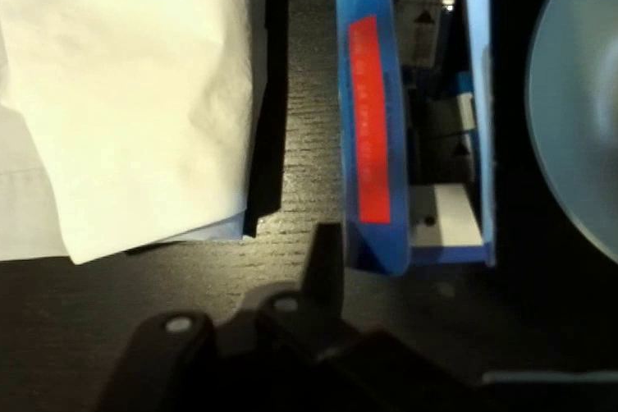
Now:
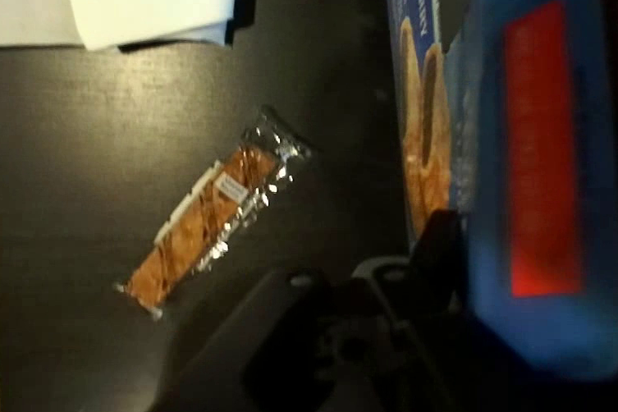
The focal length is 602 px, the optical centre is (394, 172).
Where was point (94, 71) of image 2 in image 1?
[102, 276]
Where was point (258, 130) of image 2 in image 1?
hidden
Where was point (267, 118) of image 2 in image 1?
hidden
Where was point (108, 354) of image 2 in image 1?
out of view
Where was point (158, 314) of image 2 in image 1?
out of view
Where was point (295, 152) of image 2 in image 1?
hidden
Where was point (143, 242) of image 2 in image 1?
out of view
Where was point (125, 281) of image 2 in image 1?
out of view
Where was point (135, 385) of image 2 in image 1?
out of view
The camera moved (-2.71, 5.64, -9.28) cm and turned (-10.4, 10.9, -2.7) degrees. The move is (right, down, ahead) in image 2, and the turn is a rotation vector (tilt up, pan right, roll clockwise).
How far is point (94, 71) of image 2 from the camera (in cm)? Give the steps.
Same point in image 1: (102, 276)
Lens distortion: small
With the camera's turn undone = (102, 276) rotated by (10.4, -10.9, 2.7) degrees = (-53, 153)
Shift in x = -53 − 94 = -147 px
Pixels from centre = -53 − 394 = -447 px
Depth = (focal length × move right − pixels from centre × move ahead) / shift = (602 × (-2.71) − (-447) × (-9.28)) / (-147) = (-1631.42 − 4148.16) / (-147) = -5779.58 / (-147) = 39.3 cm
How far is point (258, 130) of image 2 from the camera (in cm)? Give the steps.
Same point in image 1: hidden, so can't triangulate
Depth ≈ 40.7 cm
